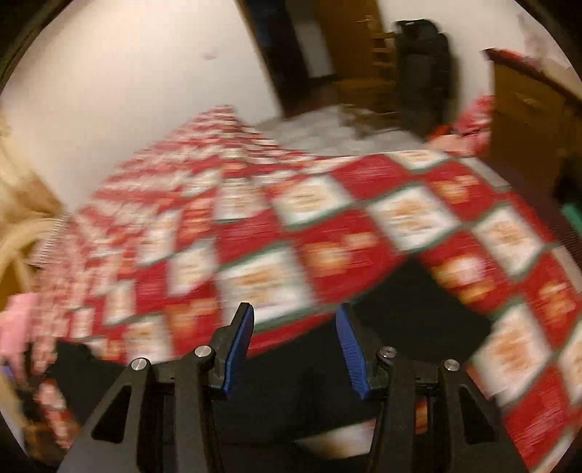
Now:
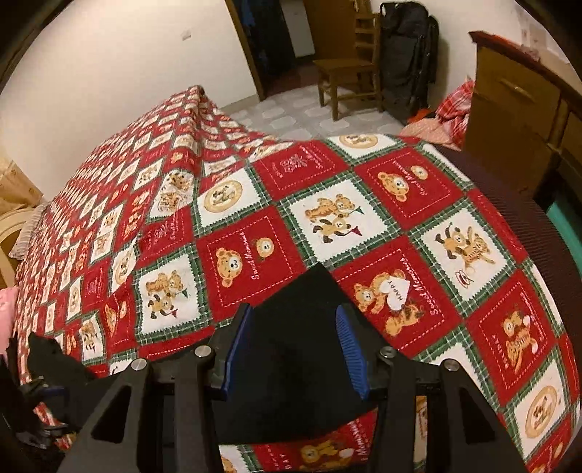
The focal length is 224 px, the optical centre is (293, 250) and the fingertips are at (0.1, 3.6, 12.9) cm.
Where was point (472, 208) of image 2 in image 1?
[511, 206]
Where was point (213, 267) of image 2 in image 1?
[311, 260]
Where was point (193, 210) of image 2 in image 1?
[275, 211]
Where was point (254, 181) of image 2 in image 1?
[335, 186]
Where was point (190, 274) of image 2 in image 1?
[284, 267]
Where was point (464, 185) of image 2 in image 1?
[504, 188]
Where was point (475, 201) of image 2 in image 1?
[513, 201]
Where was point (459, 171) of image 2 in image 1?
[500, 177]
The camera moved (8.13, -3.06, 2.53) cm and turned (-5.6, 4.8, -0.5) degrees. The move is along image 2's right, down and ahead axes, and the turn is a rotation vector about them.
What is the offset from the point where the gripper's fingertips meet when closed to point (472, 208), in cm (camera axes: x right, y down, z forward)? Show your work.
Same point in image 1: (511, 206)
Lens distortion: too large to triangulate
Estimated depth: about 18.2 cm
Right of the camera: about 19.4 cm
Down from the camera: about -4.6 cm
From the fingertips = (right, down, depth) - fingertips = (19.4, -4.6, 18.2) - (0.1, 3.6, 12.9) = (19.3, -8.2, 5.3) cm
Is that point where the fingertips would close? no
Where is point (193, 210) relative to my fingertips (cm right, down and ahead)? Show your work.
Same point in image 1: (275, 211)
Lens distortion: too large to triangulate
Estimated depth: about 26.0 cm
Right of the camera: about -12.6 cm
Down from the camera: about -5.1 cm
From the fingertips = (right, down, depth) - fingertips = (-12.6, -5.1, 26.0) - (0.1, 3.6, 12.9) = (-12.7, -8.7, 13.1) cm
Is that point where the fingertips would close? no
